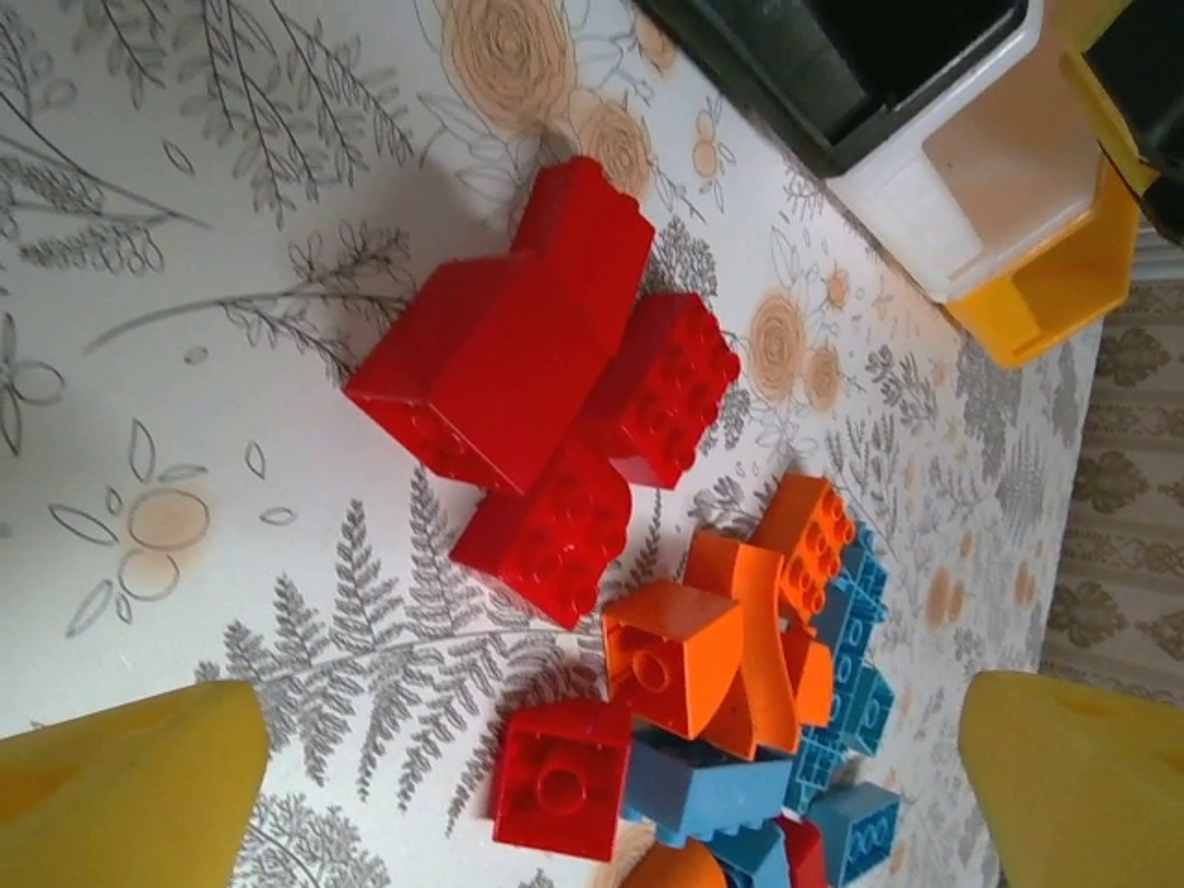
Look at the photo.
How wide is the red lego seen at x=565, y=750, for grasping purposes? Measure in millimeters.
33
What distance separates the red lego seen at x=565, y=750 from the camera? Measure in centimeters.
18.9
